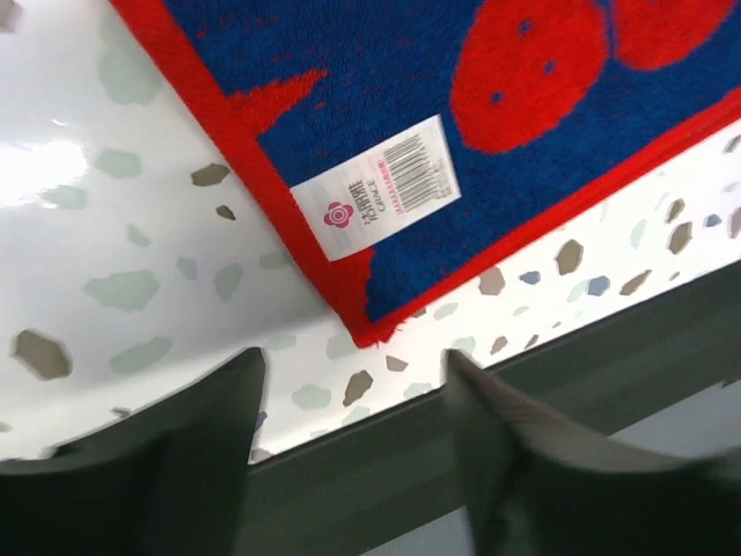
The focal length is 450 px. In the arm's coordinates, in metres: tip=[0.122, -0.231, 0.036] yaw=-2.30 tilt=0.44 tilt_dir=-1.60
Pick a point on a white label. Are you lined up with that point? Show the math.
White label: at (397, 182)
Spot straight below the gripper: (333, 316)
Error right in the picture ~ 0.023 m
Error up in the picture ~ 0.049 m
Picture right, in the arm's axes = (cos(yaw), sin(yaw)) = (cos(-2.30), sin(-2.30)) = (-0.666, -0.746)
Picture up, in the arm's axes = (-sin(yaw), cos(yaw)) = (0.746, -0.666)
Move = error right * picture right + error up * picture up = 0.023 * (-0.666, -0.746) + 0.049 * (0.746, -0.666) = (0.021, -0.050) m
New position = tip + move = (0.122, -0.231) + (0.021, -0.050) = (0.143, -0.281) m
Length of the move = sqrt(0.021**2 + (-0.050)**2) = 0.054 m
Lined up (within 0.02 m)? 0.054 >= 0.02, so no
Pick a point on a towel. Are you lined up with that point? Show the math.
Towel: at (534, 107)
Spot straight below the gripper: (333, 316)
Error right in the picture ~ 0.070 m
Error up in the picture ~ 0.070 m
Picture right, in the arm's axes = (cos(yaw), sin(yaw)) = (cos(-2.30), sin(-2.30)) = (-0.666, -0.746)
Picture up, in the arm's axes = (-sin(yaw), cos(yaw)) = (0.746, -0.666)
Move = error right * picture right + error up * picture up = 0.070 * (-0.666, -0.746) + 0.070 * (0.746, -0.666) = (0.006, -0.099) m
New position = tip + move = (0.122, -0.231) + (0.006, -0.099) = (0.128, -0.330) m
Length of the move = sqrt(0.006**2 + (-0.099)**2) = 0.099 m
Lined up (within 0.02 m)? 0.099 >= 0.02, so no
